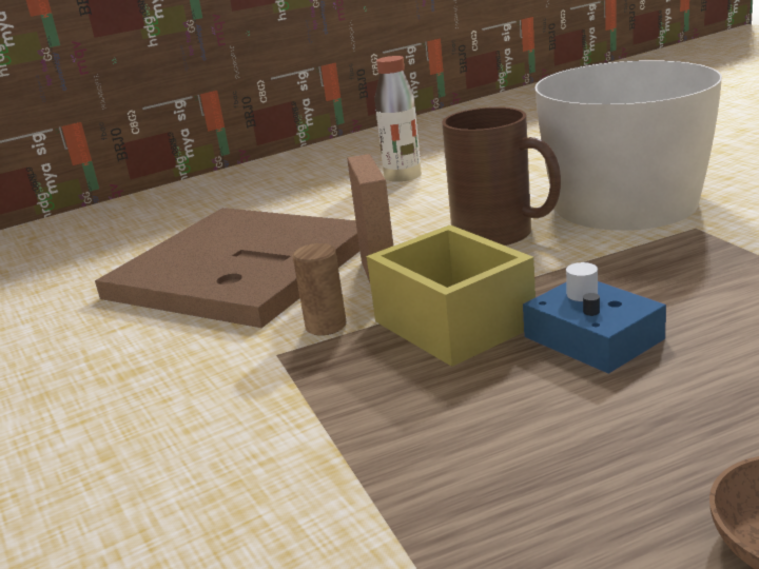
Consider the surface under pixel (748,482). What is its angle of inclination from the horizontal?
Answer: roughly 59 deg
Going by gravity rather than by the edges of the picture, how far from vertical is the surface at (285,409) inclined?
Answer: roughly 90 deg
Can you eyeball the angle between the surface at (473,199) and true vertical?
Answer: roughly 0 deg
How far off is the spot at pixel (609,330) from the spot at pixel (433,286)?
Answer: roughly 0.12 meters
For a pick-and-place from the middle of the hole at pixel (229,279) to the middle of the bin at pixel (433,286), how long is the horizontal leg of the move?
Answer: roughly 0.21 meters
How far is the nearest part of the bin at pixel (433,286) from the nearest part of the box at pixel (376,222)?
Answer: roughly 0.03 meters
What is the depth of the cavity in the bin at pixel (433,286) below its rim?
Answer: roughly 0.05 meters
